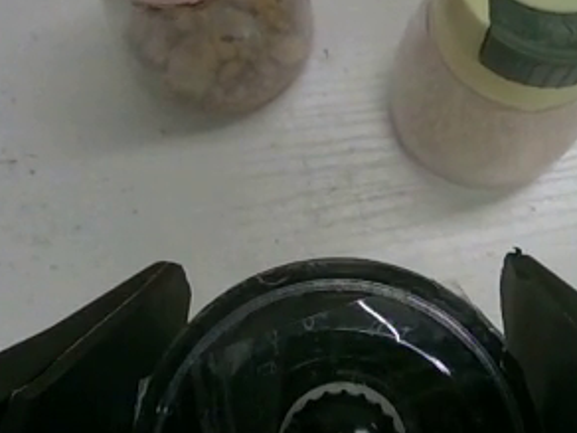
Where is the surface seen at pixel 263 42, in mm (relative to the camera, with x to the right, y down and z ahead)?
(-7, -51, 226)

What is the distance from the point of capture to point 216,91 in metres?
0.242

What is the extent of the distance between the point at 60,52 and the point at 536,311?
0.204 m

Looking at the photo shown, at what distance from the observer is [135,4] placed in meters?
0.192

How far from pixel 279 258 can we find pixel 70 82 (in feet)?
0.306

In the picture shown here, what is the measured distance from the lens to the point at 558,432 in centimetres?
10.7

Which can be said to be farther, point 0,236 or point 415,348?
point 0,236

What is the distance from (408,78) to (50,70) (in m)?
0.124

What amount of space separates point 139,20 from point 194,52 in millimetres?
19

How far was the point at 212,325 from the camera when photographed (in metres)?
0.113

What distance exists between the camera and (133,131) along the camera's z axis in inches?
10.44

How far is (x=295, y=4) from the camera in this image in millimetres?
235

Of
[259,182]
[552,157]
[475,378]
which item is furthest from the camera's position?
[259,182]

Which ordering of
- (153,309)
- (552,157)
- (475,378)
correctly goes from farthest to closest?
1. (552,157)
2. (153,309)
3. (475,378)

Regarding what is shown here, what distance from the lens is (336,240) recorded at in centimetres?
25.4

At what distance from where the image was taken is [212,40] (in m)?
0.211

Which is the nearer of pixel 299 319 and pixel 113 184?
pixel 299 319

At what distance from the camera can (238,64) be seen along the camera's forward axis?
229 mm

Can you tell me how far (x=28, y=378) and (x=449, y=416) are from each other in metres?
0.053

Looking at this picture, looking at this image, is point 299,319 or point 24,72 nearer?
point 299,319

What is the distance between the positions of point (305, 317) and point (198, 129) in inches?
6.38

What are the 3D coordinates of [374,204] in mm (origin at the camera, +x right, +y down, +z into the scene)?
(28, -4, 255)

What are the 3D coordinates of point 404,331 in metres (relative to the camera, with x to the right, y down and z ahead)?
(0.016, 0.016, 0.108)
